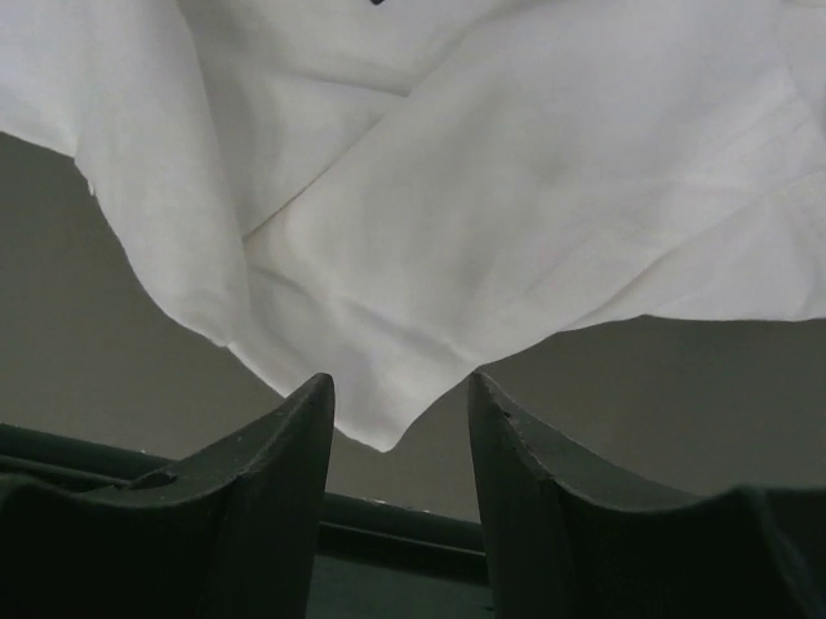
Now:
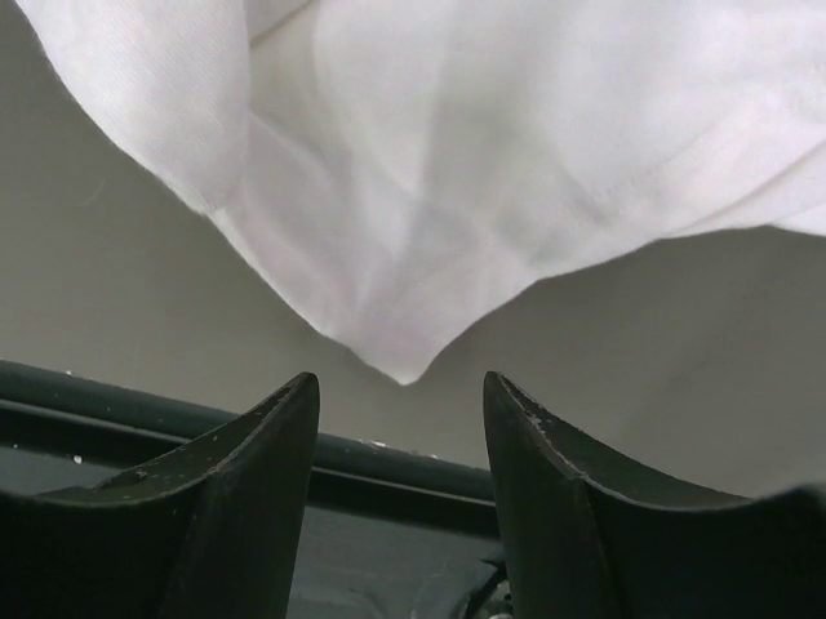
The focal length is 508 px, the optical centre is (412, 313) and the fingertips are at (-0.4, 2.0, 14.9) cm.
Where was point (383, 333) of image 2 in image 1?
[363, 414]
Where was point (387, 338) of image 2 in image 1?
[367, 419]
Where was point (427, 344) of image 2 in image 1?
[399, 420]
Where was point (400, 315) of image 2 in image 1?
[375, 401]
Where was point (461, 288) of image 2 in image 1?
[419, 377]
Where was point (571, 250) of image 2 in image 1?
[494, 346]
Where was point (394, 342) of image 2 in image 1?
[372, 421]
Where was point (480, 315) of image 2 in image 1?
[437, 396]
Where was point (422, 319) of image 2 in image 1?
[392, 402]
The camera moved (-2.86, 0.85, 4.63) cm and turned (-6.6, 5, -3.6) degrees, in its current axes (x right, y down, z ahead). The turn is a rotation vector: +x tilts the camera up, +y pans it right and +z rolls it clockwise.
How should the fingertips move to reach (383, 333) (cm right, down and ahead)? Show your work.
Same point in image 1: (363, 414)
Lens distortion: small
Without the rotation = (363, 414) rotated by (6.6, -5, 3.6) degrees = (314, 351)
Disparity in x = 314 - 383 = -69 px
Pixels from centre = 314 - 412 = -98 px
Depth = (focal length × move right - pixels from centre × move ahead) / disparity = (508 × (-2.86) - (-98) × 4.63) / (-69) = (-1452.88 - (-453.74)) / (-69) = -999.14 / (-69) = 14.5 cm
Right of the camera = (x - centre x) × depth / focal length = (383 - 412) × 14.5 / 508 = -0.8 cm
Down from the camera = (y - centre y) × depth / focal length = (333 - 313) × 14.5 / 508 = 0.6 cm
From the fingertips = (right, down, depth) - fingertips = (-0.8, 0.6, 14.5) - (-0.4, 2.0, 14.9) = (-0.4, -1.4, -0.4) cm
Would the fingertips close on that exact spot? maybe
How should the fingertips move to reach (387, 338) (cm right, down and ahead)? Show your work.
Same point in image 1: (367, 419)
Lens distortion: small
Without the rotation = (367, 419) rotated by (6.6, -5, 3.6) degrees = (318, 356)
Disparity in x = 318 - 387 = -69 px
Pixels from centre = 318 - 412 = -94 px
Depth = (focal length × move right - pixels from centre × move ahead) / disparity = (508 × (-2.86) - (-94) × 4.63) / (-69) = (-1452.88 - (-435.22)) / (-69) = -1017.66 / (-69) = 14.7 cm
Right of the camera = (x - centre x) × depth / focal length = (387 - 412) × 14.7 / 508 = -0.7 cm
Down from the camera = (y - centre y) × depth / focal length = (338 - 313) × 14.7 / 508 = 0.7 cm
From the fingertips = (right, down, depth) - fingertips = (-0.7, 0.7, 14.7) - (-0.4, 2.0, 14.9) = (-0.3, -1.3, -0.2) cm
Would the fingertips close on that exact spot? maybe
